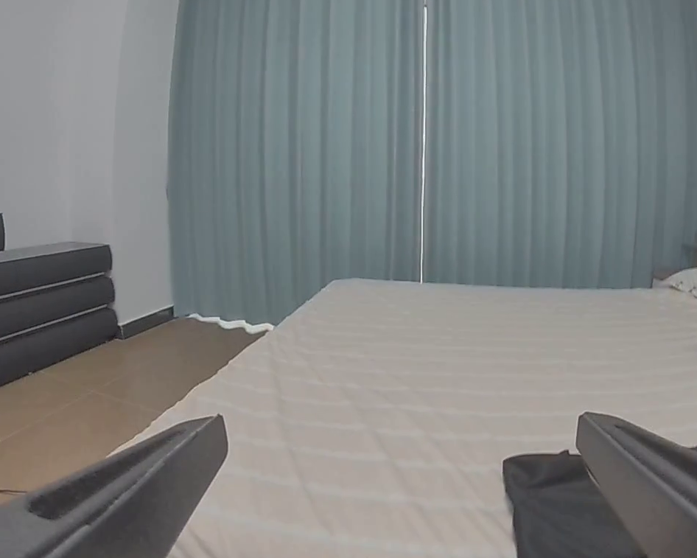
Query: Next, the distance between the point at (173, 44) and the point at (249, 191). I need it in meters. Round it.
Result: 1.2
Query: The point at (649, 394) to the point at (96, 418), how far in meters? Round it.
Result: 1.8
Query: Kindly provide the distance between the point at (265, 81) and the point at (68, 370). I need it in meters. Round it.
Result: 1.9
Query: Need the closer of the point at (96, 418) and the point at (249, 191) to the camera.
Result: point at (96, 418)
